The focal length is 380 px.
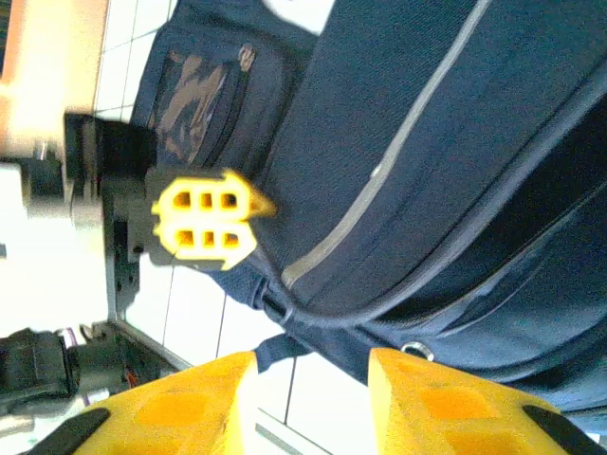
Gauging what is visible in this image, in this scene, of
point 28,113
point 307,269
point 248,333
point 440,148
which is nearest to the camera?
point 440,148

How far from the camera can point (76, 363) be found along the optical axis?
0.430 m

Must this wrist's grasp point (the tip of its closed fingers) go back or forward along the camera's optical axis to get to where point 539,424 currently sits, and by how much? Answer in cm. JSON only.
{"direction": "back", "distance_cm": 3.6}

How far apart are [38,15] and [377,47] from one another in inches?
27.84

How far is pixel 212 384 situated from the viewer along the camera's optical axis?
0.072 meters

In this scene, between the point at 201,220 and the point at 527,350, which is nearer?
the point at 527,350

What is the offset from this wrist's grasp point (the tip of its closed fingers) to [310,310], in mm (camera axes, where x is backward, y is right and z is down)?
(-66, 1, -1)

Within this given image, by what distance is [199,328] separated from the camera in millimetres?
397

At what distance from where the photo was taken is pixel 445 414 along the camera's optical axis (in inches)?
2.77

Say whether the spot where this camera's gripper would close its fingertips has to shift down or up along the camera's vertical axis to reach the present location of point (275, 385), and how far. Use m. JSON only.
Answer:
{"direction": "down", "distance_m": 0.099}

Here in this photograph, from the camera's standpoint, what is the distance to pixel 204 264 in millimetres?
199

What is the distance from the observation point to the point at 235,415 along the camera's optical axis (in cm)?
6.4

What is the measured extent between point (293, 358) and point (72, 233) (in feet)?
0.746

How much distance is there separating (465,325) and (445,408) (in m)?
0.089

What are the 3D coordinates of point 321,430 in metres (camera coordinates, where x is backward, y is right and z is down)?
(-0.291, 0.014, 0.156)

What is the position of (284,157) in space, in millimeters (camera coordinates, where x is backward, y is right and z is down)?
(-203, -10, -40)

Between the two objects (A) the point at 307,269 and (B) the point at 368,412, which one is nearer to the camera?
(A) the point at 307,269

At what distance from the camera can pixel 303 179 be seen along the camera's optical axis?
0.191 metres

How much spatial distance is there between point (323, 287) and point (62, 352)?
389 millimetres

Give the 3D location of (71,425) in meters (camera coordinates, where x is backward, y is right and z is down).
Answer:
(-0.060, -0.038, 0.031)

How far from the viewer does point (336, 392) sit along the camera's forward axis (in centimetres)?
28.4

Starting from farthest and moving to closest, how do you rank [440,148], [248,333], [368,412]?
[248,333] → [368,412] → [440,148]

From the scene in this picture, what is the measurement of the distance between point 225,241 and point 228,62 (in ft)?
0.456

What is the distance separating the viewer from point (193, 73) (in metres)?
0.290

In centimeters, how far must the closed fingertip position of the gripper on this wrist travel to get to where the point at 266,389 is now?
26.1

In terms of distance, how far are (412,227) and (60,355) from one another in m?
0.430

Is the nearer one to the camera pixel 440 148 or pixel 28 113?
pixel 440 148
